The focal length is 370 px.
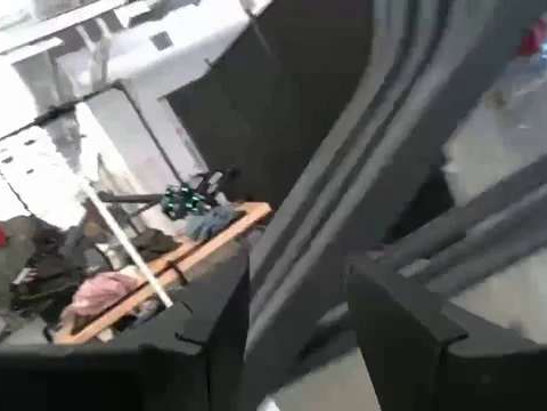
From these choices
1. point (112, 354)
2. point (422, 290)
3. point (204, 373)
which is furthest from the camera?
point (422, 290)

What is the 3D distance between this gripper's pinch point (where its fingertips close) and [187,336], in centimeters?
5.5

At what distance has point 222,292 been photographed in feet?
0.25

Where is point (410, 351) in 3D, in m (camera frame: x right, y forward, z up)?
(0.026, 0.069, -0.027)

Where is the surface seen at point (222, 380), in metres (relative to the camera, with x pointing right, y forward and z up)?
(-0.009, 0.068, -0.033)

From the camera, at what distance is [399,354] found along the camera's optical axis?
0.07 metres

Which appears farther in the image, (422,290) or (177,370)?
(422,290)

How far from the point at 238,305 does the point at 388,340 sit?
0.108 ft

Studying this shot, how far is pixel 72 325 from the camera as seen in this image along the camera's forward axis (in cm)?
173.6

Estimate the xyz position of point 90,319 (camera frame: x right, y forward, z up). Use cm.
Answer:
(-85.3, 169.5, -52.9)

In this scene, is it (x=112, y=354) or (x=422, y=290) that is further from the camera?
(x=422, y=290)

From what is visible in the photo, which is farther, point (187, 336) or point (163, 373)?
point (187, 336)

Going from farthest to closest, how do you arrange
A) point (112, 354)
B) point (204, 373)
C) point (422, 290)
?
point (422, 290) > point (204, 373) > point (112, 354)

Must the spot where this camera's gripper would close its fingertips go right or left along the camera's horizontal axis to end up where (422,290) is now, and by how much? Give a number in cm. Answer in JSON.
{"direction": "right", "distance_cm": 2.3}

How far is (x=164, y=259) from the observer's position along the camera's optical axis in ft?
6.41

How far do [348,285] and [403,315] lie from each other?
0.107 ft

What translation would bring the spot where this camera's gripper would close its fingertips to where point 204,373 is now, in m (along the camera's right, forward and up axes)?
(-0.019, -0.054, -0.006)

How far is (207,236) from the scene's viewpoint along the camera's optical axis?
1.93 m

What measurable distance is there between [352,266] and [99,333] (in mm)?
1823

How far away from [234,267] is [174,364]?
0.05 m

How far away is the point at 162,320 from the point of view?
6.4 cm

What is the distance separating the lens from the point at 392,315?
0.249 ft

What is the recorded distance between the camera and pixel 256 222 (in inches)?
77.18

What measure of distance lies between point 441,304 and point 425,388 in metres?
0.02

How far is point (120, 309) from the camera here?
166.7cm
